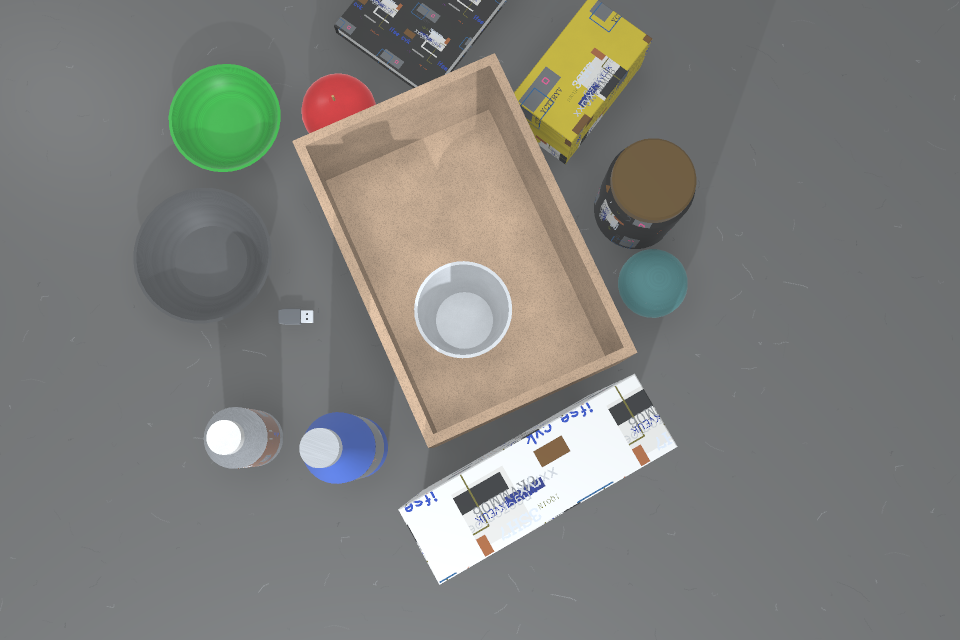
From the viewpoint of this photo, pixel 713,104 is 1.01m away.
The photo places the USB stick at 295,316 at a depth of 0.97m.
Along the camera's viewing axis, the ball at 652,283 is 0.92m out.
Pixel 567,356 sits 0.97m from the camera.
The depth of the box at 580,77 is 0.93m.
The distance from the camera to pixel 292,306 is 0.98m.
